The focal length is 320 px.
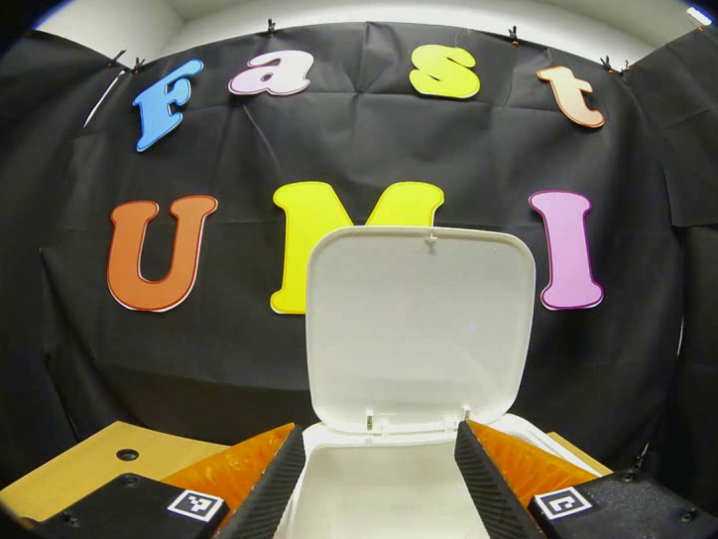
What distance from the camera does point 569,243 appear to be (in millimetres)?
605

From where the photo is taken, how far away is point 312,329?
0.257m

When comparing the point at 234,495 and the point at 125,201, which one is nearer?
the point at 234,495

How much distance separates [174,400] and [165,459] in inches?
6.26

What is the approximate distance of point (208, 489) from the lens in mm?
73

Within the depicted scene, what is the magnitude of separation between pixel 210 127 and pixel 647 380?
4.469 ft

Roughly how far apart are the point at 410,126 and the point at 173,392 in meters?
0.894

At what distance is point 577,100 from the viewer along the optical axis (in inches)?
24.71

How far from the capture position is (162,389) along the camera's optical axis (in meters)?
0.569

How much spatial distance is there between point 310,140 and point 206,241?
35.6 cm

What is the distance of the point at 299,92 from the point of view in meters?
0.711

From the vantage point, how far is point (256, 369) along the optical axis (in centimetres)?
58.4

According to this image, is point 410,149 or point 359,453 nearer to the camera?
point 359,453

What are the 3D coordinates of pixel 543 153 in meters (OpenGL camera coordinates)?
(0.453, 0.345, -0.651)

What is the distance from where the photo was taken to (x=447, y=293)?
0.259m

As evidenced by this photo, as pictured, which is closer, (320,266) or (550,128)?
(320,266)

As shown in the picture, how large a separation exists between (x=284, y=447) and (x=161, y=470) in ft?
1.912

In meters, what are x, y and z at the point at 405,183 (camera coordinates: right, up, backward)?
(0.101, 0.224, -0.692)

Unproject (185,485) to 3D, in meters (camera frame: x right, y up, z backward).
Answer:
(-0.062, -0.081, -0.071)

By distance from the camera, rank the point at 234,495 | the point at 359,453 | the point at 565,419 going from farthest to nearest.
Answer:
the point at 565,419 > the point at 359,453 > the point at 234,495

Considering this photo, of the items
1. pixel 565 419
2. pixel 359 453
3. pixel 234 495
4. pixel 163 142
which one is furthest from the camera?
pixel 163 142

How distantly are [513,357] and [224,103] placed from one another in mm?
918

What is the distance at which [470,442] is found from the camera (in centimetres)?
11.6
